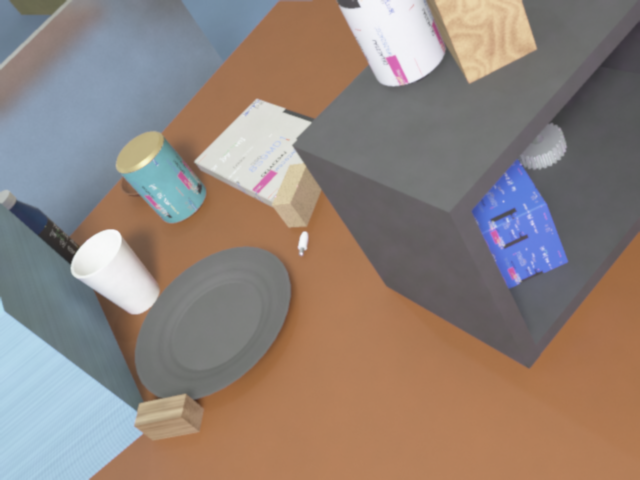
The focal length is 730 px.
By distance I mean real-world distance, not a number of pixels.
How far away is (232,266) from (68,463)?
0.911 ft

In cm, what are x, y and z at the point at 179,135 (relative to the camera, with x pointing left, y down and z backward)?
(22.2, -16.5, -114.8)

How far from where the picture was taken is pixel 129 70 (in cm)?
146.7

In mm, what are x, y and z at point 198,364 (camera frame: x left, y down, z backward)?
(133, 137, -797)

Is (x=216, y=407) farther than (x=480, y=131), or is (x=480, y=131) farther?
(x=216, y=407)

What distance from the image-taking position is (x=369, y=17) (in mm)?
543

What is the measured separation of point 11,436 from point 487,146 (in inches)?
20.53

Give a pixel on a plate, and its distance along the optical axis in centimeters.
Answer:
(212, 323), 82.9 centimeters

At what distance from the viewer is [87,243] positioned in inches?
35.03

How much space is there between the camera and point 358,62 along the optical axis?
1044 mm

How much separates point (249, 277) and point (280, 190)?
10.9 cm

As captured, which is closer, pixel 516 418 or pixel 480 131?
pixel 480 131

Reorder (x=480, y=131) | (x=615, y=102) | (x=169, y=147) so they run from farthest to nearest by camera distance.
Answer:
(x=169, y=147), (x=615, y=102), (x=480, y=131)

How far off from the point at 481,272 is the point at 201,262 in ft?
1.466

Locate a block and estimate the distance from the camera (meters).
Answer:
[169,417], 0.726 meters

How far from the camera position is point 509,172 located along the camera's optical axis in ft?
2.085

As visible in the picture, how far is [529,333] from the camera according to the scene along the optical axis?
597 millimetres

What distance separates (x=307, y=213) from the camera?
2.848ft

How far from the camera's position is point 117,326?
912 mm
